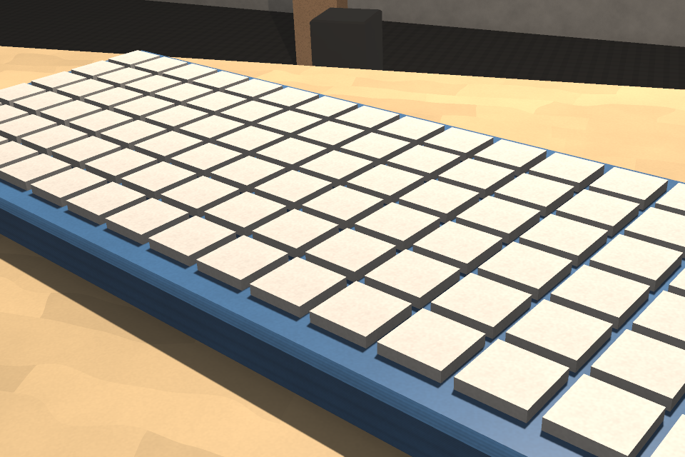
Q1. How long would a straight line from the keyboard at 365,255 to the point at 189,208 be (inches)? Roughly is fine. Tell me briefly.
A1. Just about 2 inches.

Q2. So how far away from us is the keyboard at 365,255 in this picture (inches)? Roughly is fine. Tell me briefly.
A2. Around 8 inches.

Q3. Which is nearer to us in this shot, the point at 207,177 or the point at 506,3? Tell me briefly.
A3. Pretty sure it's the point at 207,177.

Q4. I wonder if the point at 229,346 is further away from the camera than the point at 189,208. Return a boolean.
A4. false

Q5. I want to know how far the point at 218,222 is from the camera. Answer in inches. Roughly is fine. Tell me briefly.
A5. Looks like 9 inches.

